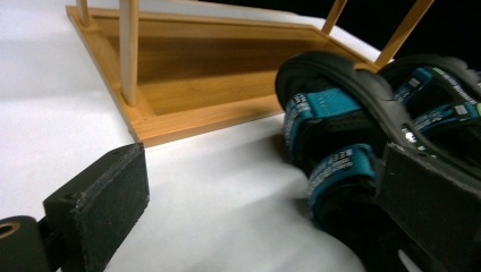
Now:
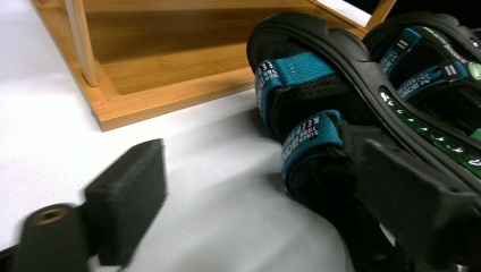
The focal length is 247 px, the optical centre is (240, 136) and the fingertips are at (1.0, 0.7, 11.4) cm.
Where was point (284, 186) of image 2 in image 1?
[310, 212]
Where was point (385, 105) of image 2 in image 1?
[407, 142]
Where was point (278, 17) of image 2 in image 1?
[308, 55]
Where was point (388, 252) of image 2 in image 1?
out of view
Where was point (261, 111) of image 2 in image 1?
[288, 139]
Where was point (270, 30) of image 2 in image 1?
[300, 66]
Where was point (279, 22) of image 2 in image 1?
[309, 59]
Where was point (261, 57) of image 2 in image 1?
[288, 89]
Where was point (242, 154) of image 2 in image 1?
[266, 178]
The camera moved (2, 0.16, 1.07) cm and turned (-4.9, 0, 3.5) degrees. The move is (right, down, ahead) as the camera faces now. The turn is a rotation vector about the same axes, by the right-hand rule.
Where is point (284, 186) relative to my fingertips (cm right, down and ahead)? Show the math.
Match in image 1: (310, 212)
Lens distortion: small
Without the rotation = (310, 212) rotated by (4.9, 0, -3.5) degrees = (312, 185)
Shift in x = 312 - 284 = 28 px
Pixels from centre = 312 - 240 = 72 px
Depth = (focal length * move right - pixels from centre * move ahead) / shift = (247 * 2 - 72 * 1.07) / 28 = (494 - 77.04) / 28 = 416.96 / 28 = 14.9 cm
Right of the camera = (x - centre x) * depth / focal length = (284 - 240) * 14.9 / 247 = 2.7 cm
Down from the camera = (y - centre y) * depth / focal length = (186 - 136) * 14.9 / 247 = 3.0 cm
From the fingertips = (right, down, depth) - fingertips = (2.7, 3.0, 14.9) - (1.0, 0.7, 11.4) = (1.7, 2.3, 3.5) cm
If I closed now, would that point be between the fingertips? no
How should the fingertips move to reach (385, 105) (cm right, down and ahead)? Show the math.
Match in image 1: (407, 142)
Lens distortion: small
Without the rotation = (407, 142) rotated by (4.9, 0, -3.5) degrees = (407, 111)
Shift in x = 407 - 385 = 22 px
Pixels from centre = 407 - 240 = 167 px
Depth = (focal length * move right - pixels from centre * move ahead) / shift = (247 * 2 - 167 * 1.07) / 22 = (494 - 178.69) / 22 = 315.31 / 22 = 14.3 cm
Right of the camera = (x - centre x) * depth / focal length = (385 - 240) * 14.3 / 247 = 8.4 cm
Down from the camera = (y - centre y) * depth / focal length = (105 - 136) * 14.3 / 247 = -1.8 cm
From the fingertips = (right, down, depth) - fingertips = (8.4, -1.8, 14.3) - (1.0, 0.7, 11.4) = (7.4, -2.5, 2.9) cm
If I closed now, would that point be between the fingertips? no
